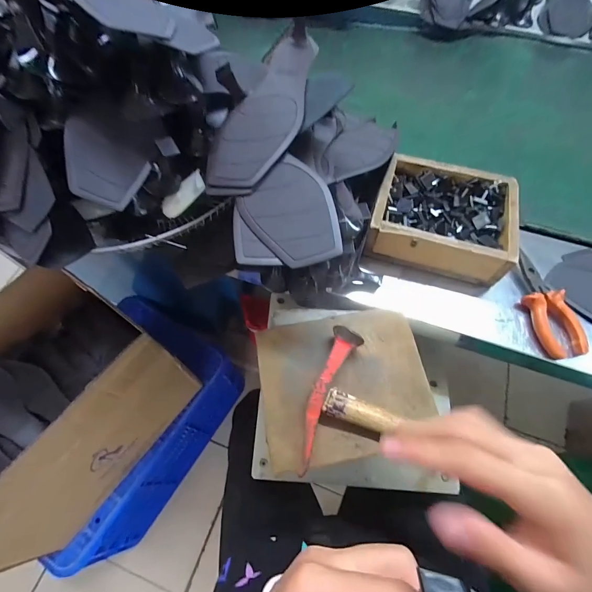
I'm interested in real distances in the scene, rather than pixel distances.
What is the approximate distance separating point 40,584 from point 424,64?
1.689 metres

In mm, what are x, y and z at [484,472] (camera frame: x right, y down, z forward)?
(106, 99, 185)

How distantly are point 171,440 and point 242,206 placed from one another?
730 mm

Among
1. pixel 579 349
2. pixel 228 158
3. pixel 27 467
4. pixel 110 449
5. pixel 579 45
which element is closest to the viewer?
pixel 228 158

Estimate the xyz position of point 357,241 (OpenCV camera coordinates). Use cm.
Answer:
(7.8, -7.0, 42.2)

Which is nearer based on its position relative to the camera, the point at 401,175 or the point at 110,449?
the point at 401,175

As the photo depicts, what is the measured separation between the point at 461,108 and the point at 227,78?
0.539 meters

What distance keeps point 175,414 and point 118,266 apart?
1.522 feet

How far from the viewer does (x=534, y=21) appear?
2.489ft

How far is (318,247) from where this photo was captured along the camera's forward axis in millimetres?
307

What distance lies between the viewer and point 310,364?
36.9cm

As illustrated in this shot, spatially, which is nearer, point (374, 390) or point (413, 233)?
point (374, 390)

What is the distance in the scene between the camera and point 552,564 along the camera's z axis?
0.544 ft

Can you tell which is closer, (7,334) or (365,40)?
(7,334)

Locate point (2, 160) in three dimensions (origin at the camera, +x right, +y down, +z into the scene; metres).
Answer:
(-0.320, -0.148, 0.359)

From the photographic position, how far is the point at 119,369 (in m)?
0.542

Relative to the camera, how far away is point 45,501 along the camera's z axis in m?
0.561

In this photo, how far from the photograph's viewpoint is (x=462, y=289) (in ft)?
1.500

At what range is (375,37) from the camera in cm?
78.8

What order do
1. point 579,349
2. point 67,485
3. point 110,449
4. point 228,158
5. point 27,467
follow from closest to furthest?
point 228,158
point 579,349
point 27,467
point 67,485
point 110,449

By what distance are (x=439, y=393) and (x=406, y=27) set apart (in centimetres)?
84.6

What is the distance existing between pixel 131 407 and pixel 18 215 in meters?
0.409

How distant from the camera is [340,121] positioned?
457 millimetres
